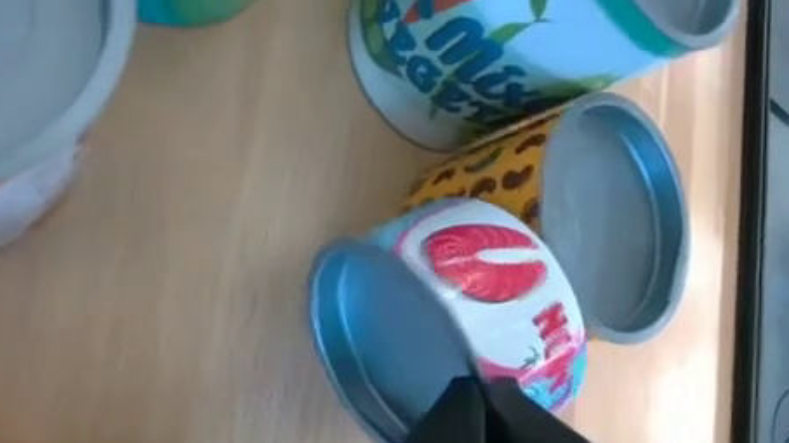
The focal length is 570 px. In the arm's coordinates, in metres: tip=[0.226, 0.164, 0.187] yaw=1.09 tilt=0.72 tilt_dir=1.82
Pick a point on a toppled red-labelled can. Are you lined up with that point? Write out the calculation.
Toppled red-labelled can: at (461, 325)
Where the gripper would land, going straight down: (348, 388)
Offset right in the image ≈ -0.011 m (measured parallel to the ground, though from here the point appears right of the landing spot)
Offset up in the image ≈ 0.013 m
Image right, in the arm's axes = (cos(yaw), sin(yaw)) = (cos(1.09), sin(1.09)) = (0.462, 0.887)
Image up, in the arm's axes = (-sin(yaw), cos(yaw)) = (-0.887, 0.462)
Move = offset right · image right + offset up · image up = -0.011 · (0.462, 0.887) + 0.013 · (-0.887, 0.462) = (-0.017, -0.004) m
Goal = tip + move = (0.226, 0.164) + (-0.017, -0.004) = (0.209, 0.160) m
Length of the move = √((-0.017)² + (-0.004)²) = 0.017 m
Lined up (within 0.02 m)? 0.017 < 0.02, so yes
